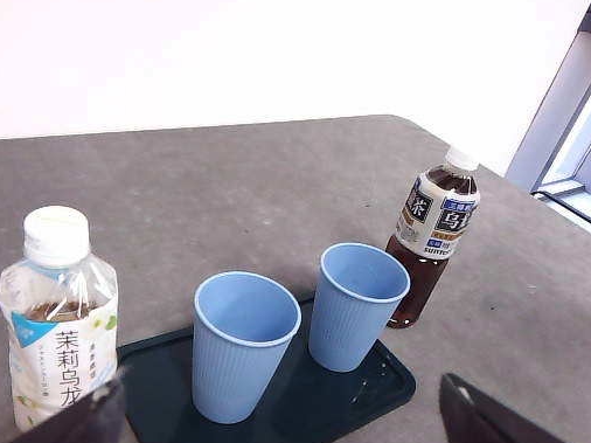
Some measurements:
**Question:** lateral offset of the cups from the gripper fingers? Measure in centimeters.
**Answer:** Approximately 3.0 centimeters left.

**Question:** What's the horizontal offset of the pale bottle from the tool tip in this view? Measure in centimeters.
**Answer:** About 11.4 centimeters left.

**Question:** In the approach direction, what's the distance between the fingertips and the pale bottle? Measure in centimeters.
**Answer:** 13.5 centimeters ahead.

